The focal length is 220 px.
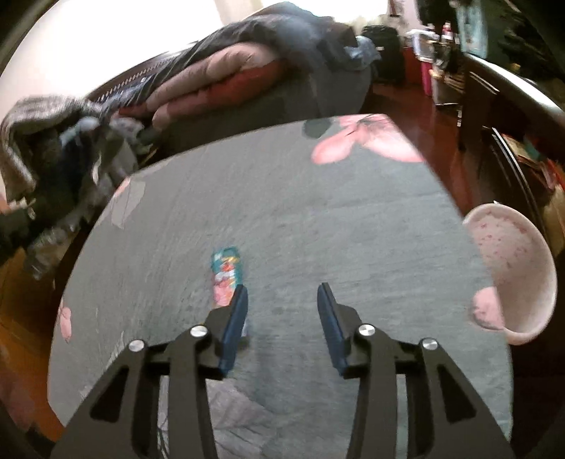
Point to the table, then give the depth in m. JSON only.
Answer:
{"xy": [318, 212], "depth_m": 0.191}

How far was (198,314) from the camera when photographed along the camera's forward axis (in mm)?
155

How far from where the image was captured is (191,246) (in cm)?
20.4

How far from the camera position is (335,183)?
0.686 ft

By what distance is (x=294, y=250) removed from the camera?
172 millimetres

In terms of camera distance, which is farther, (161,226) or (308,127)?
(308,127)

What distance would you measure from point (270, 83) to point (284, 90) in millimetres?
39

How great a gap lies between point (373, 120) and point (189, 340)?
1.153ft

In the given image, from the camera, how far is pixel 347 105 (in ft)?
2.853

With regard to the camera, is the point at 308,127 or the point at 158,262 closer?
the point at 158,262

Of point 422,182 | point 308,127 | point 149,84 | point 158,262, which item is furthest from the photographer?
point 149,84

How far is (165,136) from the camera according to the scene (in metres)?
0.691

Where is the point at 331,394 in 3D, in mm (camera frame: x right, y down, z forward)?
(28, 94, 100)

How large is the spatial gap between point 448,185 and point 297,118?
852 mm

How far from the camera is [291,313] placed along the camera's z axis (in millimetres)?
140

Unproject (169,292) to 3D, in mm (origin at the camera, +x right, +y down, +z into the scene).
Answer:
(-105, 54, 175)

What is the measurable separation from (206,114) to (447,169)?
116.4cm

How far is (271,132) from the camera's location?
320 millimetres
